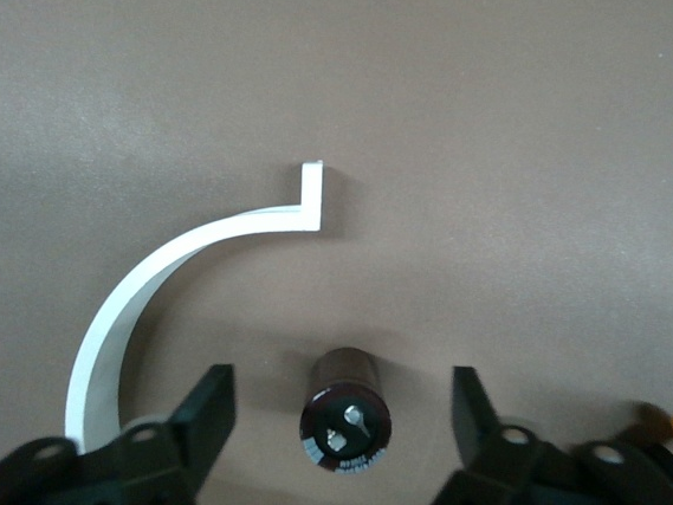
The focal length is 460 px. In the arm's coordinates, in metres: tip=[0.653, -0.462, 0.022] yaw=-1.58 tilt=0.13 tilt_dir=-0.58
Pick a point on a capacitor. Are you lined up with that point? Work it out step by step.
Capacitor: pixel (345, 422)
Where the gripper would land: (342, 399)
Gap right in the image ≈ 0.000 m
Gap up in the image ≈ -0.002 m
Image right, in the arm's axes = (cos(yaw), sin(yaw)) = (cos(-1.58), sin(-1.58)) = (-0.009, -1.000)
Image up, in the arm's axes = (-sin(yaw), cos(yaw)) = (1.000, -0.009)
Move = gap right × image right + gap up × image up = 0.000 × (-0.009, -1.000) + (-0.002) × (1.000, -0.009) = (-0.002, 0.000) m
Goal = tip + move = (0.653, -0.462) + (-0.002, 0.000) = (0.651, -0.462) m
Distance to move = √((-0.002)² + 0.000²) = 0.002 m
Lined up (within 0.02 m)? 0.002 < 0.02, so yes
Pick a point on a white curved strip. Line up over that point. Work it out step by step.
White curved strip: pixel (92, 425)
Where the gripper would land: (342, 399)
Gap right in the image ≈ -0.093 m
Gap up in the image ≈ -0.009 m
Image right, in the arm's axes = (cos(yaw), sin(yaw)) = (cos(-1.58), sin(-1.58)) = (-0.009, -1.000)
Image up, in the arm's axes = (-sin(yaw), cos(yaw)) = (1.000, -0.009)
Move = gap right × image right + gap up × image up = -0.093 × (-0.009, -1.000) + (-0.009) × (1.000, -0.009) = (-0.008, 0.093) m
Goal = tip + move = (0.653, -0.462) + (-0.008, 0.093) = (0.645, -0.369) m
Distance to move = √((-0.008)² + 0.093²) = 0.093 m
Lined up already (within 0.02 m)? 0.093 ≥ 0.02, so no
